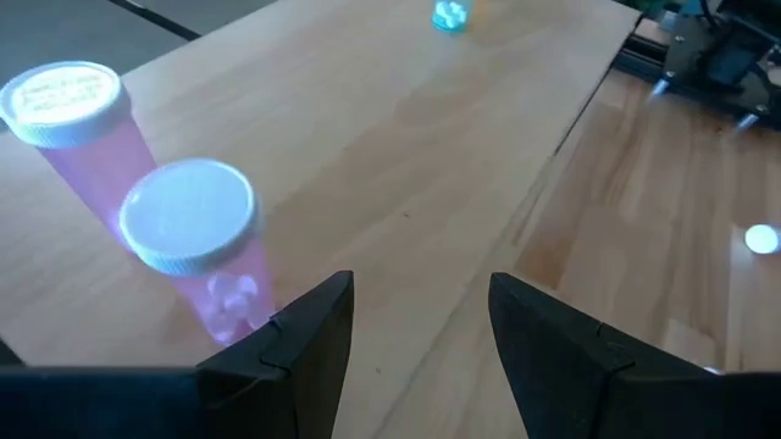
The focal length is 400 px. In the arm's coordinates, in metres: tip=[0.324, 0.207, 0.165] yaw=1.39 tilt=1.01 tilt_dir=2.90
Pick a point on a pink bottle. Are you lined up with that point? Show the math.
Pink bottle: pixel (66, 99)
Going straight down, the gripper lands at: (413, 337)
Offset right in the image ≈ -0.094 m
Offset up in the image ≈ 0.031 m
Image right, in the arm's axes = (cos(yaw), sin(yaw)) = (cos(1.39), sin(1.39)) = (0.180, 0.984)
Image up, in the arm's axes = (-sin(yaw), cos(yaw)) = (-0.984, 0.180)
Move = offset right × image right + offset up × image up = -0.094 × (0.180, 0.984) + 0.031 × (-0.984, 0.180) = (-0.047, -0.087) m
Target = tip + move = (0.324, 0.207) + (-0.047, -0.087) = (0.277, 0.120) m
Length of the move = √((-0.047)² + (-0.087)²) = 0.099 m
Lined up (within 0.02 m)? 0.099 ≥ 0.02, so no
